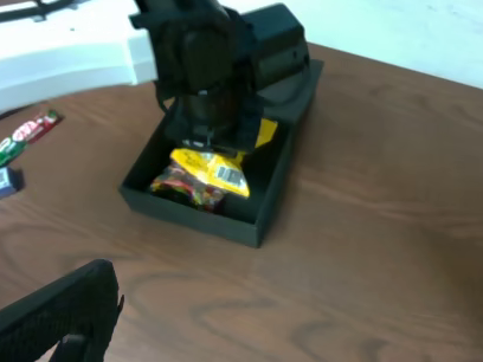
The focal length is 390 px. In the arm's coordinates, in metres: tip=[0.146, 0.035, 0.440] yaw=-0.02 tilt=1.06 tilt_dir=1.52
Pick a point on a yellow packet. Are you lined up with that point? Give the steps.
Yellow packet: pixel (213, 167)
Going straight down, the gripper lands: below the picture
Offset right in the picture ≈ -0.097 m
Offset up in the picture ≈ 0.260 m
Picture right, in the arm's axes = (cos(yaw), sin(yaw)) = (cos(-0.02), sin(-0.02)) = (1.000, -0.020)
Picture up, in the arm's axes = (-sin(yaw), cos(yaw)) = (0.020, 1.000)
Move = offset right × picture right + offset up × picture up = -0.097 × (1.000, -0.020) + 0.260 × (0.020, 1.000) = (-0.092, 0.262) m
Target = tip + move = (0.146, 0.035) + (-0.092, 0.262) = (0.054, 0.297) m
Distance to move = √((-0.092)² + 0.262²) = 0.278 m
Lined up (within 0.02 m)? 0.278 ≥ 0.02, so no
